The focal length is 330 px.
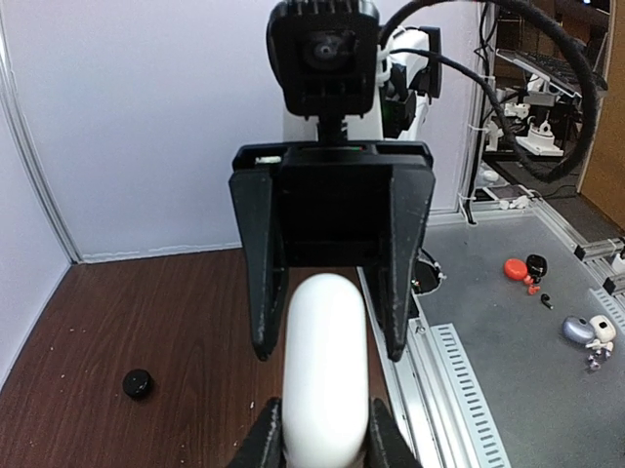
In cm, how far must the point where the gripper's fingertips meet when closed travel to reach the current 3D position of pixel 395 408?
34.7

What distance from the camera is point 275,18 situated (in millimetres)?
90

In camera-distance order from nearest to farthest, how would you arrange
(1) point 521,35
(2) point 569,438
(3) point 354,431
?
(3) point 354,431 → (2) point 569,438 → (1) point 521,35

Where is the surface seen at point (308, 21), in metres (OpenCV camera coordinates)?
(-0.004, -0.071, 0.089)

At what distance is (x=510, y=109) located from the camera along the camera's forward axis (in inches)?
37.93

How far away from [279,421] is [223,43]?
23.91 inches

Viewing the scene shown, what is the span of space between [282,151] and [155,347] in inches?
18.29

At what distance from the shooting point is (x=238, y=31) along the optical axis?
489 millimetres

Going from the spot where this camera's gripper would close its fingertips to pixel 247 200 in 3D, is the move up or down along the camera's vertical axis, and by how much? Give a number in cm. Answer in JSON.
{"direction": "up", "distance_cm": 7.2}

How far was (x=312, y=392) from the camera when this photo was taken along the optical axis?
0.251 ft

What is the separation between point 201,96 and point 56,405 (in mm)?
611

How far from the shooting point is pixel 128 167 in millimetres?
619

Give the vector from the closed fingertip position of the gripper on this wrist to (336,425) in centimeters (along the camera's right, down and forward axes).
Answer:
(0.3, -0.9, -2.2)

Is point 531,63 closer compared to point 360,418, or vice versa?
point 360,418

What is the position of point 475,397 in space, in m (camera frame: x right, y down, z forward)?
(0.209, 0.208, 0.380)

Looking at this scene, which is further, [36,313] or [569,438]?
[36,313]

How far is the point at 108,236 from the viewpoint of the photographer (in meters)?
0.71

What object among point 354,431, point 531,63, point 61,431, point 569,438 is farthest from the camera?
point 531,63

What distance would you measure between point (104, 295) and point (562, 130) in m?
4.33

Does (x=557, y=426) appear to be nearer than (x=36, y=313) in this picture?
Yes

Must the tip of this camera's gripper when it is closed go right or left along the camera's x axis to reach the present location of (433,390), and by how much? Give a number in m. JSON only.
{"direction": "right", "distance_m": 0.150}

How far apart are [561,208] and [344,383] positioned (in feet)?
9.44

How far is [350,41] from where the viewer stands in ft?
0.32

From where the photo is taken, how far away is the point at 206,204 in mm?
688

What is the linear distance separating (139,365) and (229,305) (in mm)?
191

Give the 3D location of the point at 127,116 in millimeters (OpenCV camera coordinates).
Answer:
(-394, -260, 556)

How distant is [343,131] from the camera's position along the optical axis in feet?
0.60
